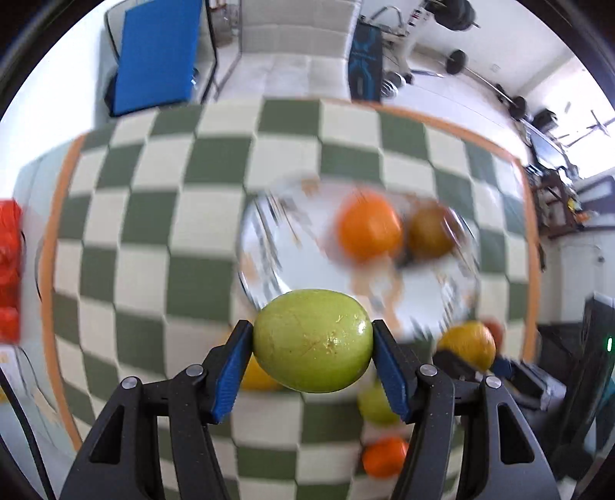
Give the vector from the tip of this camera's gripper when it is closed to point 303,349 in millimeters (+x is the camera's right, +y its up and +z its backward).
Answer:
(-2, 0, 40)

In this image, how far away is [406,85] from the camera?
1192mm

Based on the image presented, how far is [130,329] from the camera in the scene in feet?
0.706

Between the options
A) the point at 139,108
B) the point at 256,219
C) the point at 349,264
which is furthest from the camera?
the point at 139,108

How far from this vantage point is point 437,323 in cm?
23.7

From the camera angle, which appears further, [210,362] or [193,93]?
[193,93]

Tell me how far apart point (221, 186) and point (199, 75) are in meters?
0.724

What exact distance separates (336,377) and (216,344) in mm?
181

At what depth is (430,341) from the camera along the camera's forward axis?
0.256 m

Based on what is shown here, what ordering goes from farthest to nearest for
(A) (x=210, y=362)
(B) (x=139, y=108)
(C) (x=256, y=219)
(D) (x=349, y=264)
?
(B) (x=139, y=108) > (D) (x=349, y=264) > (C) (x=256, y=219) > (A) (x=210, y=362)

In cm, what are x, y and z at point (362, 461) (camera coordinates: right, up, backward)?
(6.8, -25.4, -21.4)

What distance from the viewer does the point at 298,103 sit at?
26.7cm

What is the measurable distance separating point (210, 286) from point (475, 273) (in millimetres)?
314

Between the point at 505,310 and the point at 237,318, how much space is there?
1.298ft

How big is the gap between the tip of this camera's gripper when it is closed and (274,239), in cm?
12.5

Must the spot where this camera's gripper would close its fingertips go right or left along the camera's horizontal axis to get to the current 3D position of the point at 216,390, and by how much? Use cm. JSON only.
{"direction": "left", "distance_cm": 3.1}

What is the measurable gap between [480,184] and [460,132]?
0.100 m

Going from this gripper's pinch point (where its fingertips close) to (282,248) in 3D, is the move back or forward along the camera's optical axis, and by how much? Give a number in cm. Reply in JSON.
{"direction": "forward", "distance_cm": 10.7}

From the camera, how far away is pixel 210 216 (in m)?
0.241

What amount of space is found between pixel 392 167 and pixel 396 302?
0.168 meters

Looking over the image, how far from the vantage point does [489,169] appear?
30.1 cm

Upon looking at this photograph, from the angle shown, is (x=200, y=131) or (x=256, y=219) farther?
(x=200, y=131)

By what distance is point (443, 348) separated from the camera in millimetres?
160

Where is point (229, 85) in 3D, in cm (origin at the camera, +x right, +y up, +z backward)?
(-25.9, 57.0, -57.7)

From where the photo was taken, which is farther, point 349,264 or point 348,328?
point 349,264

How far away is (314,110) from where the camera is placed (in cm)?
26.9

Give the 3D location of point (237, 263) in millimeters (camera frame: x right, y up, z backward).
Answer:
(-76, -2, -240)
